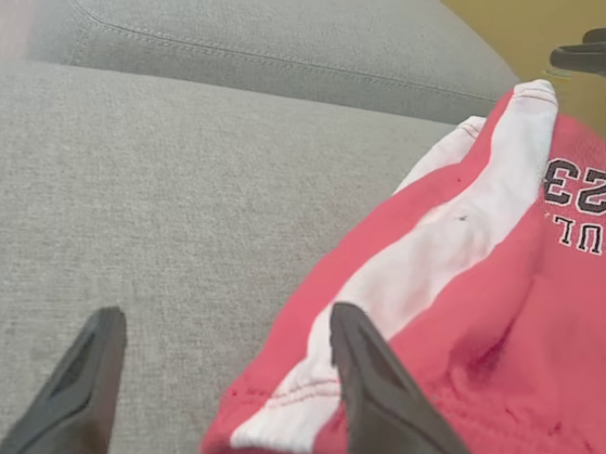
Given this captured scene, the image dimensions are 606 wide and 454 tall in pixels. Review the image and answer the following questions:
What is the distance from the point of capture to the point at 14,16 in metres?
1.14

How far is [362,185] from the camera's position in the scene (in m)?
0.27

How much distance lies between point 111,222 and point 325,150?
139 mm

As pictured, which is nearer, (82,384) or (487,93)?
(82,384)

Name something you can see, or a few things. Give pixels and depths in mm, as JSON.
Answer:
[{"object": "garment", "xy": [571, 328], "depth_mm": 161}]

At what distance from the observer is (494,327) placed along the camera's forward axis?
0.472 ft

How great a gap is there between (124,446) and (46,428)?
6.9cm

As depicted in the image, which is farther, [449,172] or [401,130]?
[401,130]

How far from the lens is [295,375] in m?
0.12

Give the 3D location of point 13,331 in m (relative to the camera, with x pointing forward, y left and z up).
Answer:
(0.144, 0.085, -0.030)

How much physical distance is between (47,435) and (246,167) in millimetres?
197

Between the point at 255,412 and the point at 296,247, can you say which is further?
the point at 296,247

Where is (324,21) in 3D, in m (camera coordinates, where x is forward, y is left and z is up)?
(0.560, -0.019, 0.206)

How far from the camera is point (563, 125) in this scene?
320 millimetres

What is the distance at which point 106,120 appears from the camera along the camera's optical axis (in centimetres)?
25.4

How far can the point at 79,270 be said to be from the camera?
0.558 ft

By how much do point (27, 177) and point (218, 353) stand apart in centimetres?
10.8

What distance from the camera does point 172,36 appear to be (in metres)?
0.47
